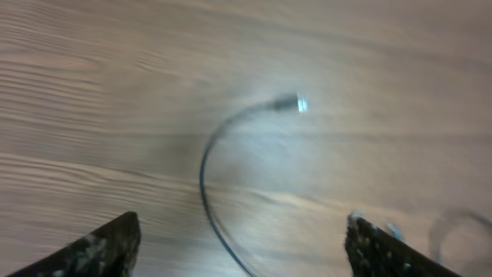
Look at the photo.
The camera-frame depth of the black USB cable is 12.5 inches.
